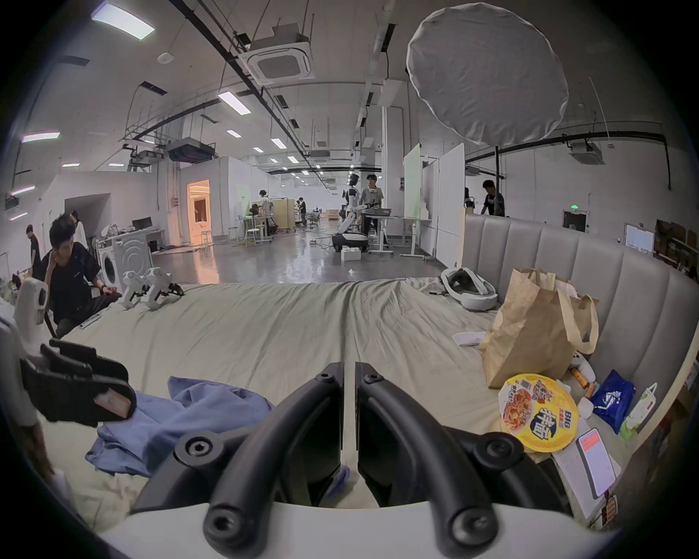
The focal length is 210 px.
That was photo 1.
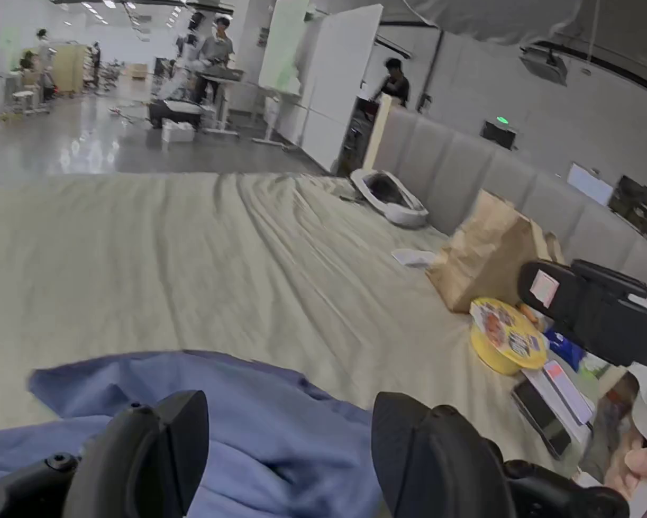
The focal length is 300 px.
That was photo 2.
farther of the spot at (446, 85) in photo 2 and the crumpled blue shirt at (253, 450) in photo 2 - the spot at (446, 85) in photo 2
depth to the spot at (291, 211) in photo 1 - 6.36 meters
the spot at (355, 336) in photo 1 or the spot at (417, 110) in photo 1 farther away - the spot at (417, 110) in photo 1
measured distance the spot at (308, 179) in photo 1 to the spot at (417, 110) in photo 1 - 4.27 meters
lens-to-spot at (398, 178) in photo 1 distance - 5.26 meters
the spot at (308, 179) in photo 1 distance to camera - 6.48 meters
